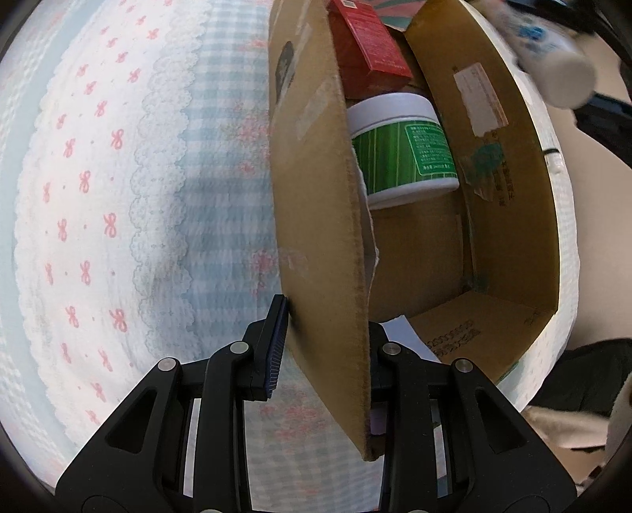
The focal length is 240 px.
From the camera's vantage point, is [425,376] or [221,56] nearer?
[425,376]

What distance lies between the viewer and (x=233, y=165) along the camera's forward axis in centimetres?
13.8

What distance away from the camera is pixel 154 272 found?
12.1 centimetres

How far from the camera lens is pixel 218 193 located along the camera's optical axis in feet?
0.441

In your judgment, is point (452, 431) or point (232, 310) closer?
point (452, 431)

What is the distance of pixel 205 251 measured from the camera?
0.131 meters

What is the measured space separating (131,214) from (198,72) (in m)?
0.115

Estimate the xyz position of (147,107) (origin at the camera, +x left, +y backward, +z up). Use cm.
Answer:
(11.7, -11.7, 9.9)

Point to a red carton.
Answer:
[367,43]

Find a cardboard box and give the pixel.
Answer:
(316, 221)

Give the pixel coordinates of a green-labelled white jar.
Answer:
[403,152]

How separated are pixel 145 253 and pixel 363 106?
151mm

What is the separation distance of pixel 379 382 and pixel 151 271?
5.25 inches

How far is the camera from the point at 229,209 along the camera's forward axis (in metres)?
0.137

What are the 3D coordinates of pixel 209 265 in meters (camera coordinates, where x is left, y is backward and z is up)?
(0.060, -0.131, -0.010)

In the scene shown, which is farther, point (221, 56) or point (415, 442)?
point (221, 56)

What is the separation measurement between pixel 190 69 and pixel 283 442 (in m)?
0.290

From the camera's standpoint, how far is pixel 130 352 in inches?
4.41

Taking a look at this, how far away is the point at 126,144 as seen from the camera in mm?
114

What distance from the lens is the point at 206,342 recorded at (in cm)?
12.8
